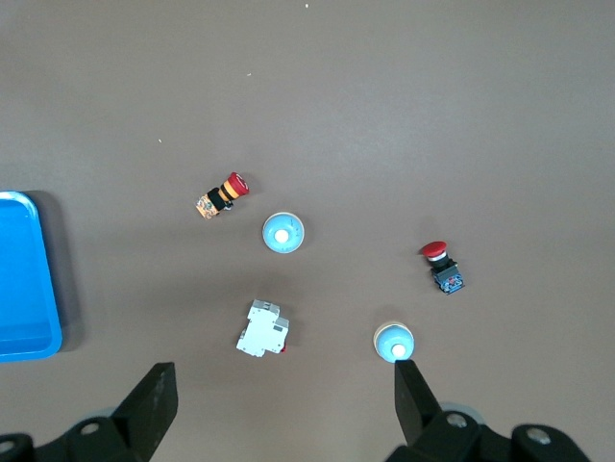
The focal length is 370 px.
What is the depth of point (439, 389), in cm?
62.9
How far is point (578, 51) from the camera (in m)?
0.545
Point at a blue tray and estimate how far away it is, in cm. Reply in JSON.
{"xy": [24, 279], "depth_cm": 58.7}
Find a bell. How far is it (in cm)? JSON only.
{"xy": [393, 341], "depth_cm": 58.5}
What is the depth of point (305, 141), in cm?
56.3
